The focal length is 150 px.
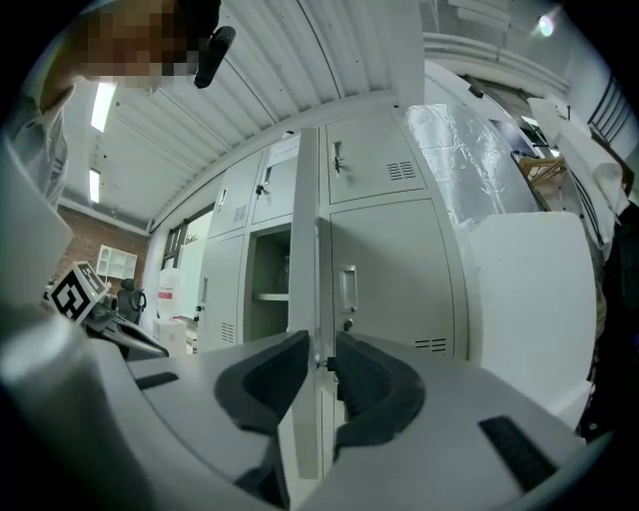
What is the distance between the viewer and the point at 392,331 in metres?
0.277

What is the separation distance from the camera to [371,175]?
0.381 metres

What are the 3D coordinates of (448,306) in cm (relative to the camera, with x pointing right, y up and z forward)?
(26.0, -10.3, 24.6)

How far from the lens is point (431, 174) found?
31.9 centimetres

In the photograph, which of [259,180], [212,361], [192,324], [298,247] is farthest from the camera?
[192,324]

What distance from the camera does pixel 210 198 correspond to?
2007 millimetres

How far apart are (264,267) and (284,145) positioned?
0.542 metres

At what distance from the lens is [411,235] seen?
0.309m

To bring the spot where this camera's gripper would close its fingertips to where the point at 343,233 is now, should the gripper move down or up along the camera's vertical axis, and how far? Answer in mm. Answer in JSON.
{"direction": "up", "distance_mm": 112}

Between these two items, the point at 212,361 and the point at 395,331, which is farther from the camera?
the point at 395,331

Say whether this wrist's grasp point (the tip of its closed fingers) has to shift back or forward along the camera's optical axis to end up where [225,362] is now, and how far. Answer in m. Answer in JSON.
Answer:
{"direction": "back", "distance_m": 0.055}

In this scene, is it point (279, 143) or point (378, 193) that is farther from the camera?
point (279, 143)

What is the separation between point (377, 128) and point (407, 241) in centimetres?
43.1

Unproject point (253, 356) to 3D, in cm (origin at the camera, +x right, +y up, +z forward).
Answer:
(-3.3, -4.8, 6.1)

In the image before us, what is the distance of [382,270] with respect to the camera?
31.5 cm

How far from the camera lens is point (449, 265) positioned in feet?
0.865

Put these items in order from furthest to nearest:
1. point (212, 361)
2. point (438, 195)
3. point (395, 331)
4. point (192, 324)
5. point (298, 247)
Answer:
point (192, 324) → point (438, 195) → point (395, 331) → point (298, 247) → point (212, 361)

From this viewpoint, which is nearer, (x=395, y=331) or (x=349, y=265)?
(x=395, y=331)

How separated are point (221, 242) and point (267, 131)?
157.3cm

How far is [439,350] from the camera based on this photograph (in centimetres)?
23.0

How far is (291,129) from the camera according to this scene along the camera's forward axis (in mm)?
1250

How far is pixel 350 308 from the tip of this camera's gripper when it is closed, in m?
0.235

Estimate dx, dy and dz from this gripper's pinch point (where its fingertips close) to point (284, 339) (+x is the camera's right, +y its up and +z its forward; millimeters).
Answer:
(-18, -3, -15)

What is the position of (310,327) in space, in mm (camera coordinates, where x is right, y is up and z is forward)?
(-9, -57, 114)

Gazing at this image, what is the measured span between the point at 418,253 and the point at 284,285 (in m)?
0.517

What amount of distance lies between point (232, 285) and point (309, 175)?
0.481 m

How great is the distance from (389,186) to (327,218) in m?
0.186
